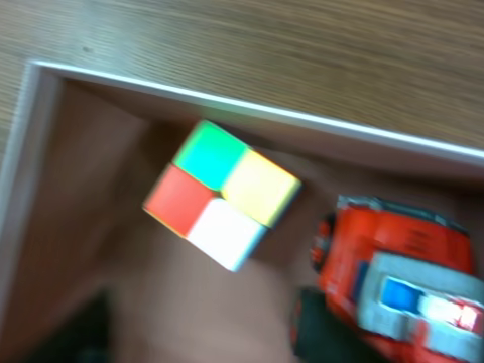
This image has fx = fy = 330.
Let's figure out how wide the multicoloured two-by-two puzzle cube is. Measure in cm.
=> Just about 5.1 cm.
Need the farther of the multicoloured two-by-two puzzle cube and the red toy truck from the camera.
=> Farther: the multicoloured two-by-two puzzle cube
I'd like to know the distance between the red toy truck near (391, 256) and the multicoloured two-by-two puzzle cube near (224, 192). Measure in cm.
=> That's roughly 7.0 cm.
